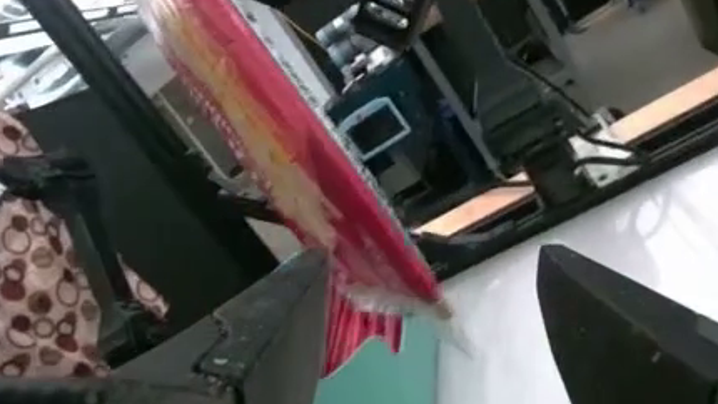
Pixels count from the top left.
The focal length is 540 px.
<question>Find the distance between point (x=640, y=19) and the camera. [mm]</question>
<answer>3561mm</answer>
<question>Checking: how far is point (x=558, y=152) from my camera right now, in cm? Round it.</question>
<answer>57cm</answer>
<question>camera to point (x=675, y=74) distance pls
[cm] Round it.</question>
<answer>257cm</answer>
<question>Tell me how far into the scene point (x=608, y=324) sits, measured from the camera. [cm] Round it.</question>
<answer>8cm</answer>
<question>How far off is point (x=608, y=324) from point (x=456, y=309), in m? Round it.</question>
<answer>0.52m</answer>
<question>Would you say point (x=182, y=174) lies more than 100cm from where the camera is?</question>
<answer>nope</answer>
